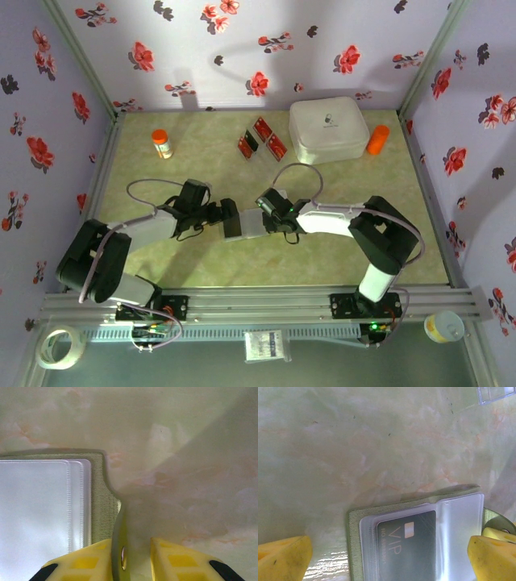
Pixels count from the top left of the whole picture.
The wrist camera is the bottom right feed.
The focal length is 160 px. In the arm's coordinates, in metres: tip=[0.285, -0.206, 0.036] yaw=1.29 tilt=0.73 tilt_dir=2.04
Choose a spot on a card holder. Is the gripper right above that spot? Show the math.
Card holder: pixel (353, 545)
Going straight down, the gripper lands at: (376, 526)
Error right in the picture ≈ -0.013 m
Error up in the picture ≈ -0.013 m
Picture right, in the arm's axes = (cos(yaw), sin(yaw)) = (cos(1.29), sin(1.29)) = (0.277, 0.961)
Picture up, in the arm's axes = (-sin(yaw), cos(yaw)) = (-0.961, 0.277)
Move = error right × picture right + error up × picture up = -0.013 × (0.277, 0.961) + (-0.013) × (-0.961, 0.277) = (0.009, -0.016) m
Goal = tip + move = (0.285, -0.206) + (0.009, -0.016) = (0.294, -0.222) m
Length of the move = √(0.009² + (-0.016)²) = 0.018 m
Lined up (within 0.02 m)? 0.018 < 0.02, so yes
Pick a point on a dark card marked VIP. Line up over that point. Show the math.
Dark card marked VIP: pixel (409, 549)
Going straight down, the gripper lands at: (376, 526)
Error right in the picture ≈ 0.029 m
Error up in the picture ≈ -0.023 m
Picture right, in the arm's axes = (cos(yaw), sin(yaw)) = (cos(1.29), sin(1.29)) = (0.277, 0.961)
Picture up, in the arm's axes = (-sin(yaw), cos(yaw)) = (-0.961, 0.277)
Move = error right × picture right + error up × picture up = 0.029 × (0.277, 0.961) + (-0.023) × (-0.961, 0.277) = (0.030, 0.021) m
Goal = tip + move = (0.285, -0.206) + (0.030, 0.021) = (0.315, -0.185) m
Length of the move = √(0.030² + 0.021²) = 0.037 m
Lined up already (within 0.02 m)? 0.037 ≥ 0.02, so no
